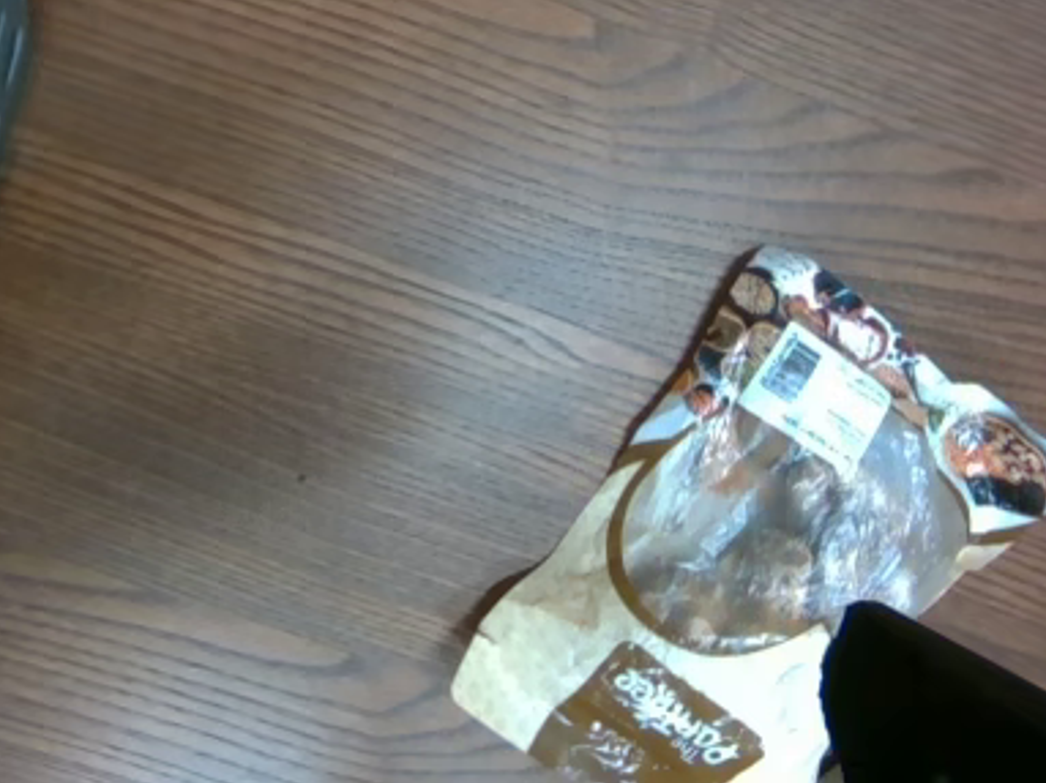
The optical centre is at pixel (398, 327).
Question: What translation vector, in millimetres, points from the camera to the white label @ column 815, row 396? Axes: x right, y down, z forward.
Answer: (163, 27, 346)

